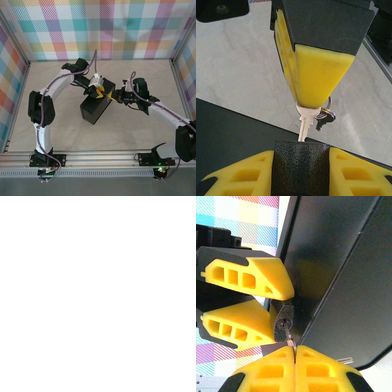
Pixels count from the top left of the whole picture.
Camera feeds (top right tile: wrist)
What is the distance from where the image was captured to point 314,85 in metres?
0.09

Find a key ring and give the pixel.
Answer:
(327, 114)

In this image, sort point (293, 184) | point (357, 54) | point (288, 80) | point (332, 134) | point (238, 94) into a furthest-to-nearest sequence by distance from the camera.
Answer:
point (357, 54) → point (238, 94) → point (332, 134) → point (288, 80) → point (293, 184)

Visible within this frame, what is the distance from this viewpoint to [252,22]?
0.47 metres

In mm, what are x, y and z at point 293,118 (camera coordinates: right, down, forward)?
(0, 40, 309)

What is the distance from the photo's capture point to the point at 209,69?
1.213 ft

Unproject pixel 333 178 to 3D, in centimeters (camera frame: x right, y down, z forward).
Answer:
(1.6, 3.4, 6.6)

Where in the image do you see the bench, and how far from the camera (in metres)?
(232, 61), 0.385 metres

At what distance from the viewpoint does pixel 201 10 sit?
11.8 centimetres

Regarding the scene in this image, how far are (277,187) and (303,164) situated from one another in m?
0.02

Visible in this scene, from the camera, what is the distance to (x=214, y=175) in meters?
0.07

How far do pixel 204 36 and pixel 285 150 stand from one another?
457 mm

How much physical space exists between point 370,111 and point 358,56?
6.21 inches

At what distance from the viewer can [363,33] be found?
0.09m

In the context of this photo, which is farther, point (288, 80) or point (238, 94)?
point (238, 94)

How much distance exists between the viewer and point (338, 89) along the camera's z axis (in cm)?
34.7

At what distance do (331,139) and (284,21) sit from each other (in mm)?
238

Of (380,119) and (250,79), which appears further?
(250,79)

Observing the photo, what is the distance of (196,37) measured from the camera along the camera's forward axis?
0.43 metres
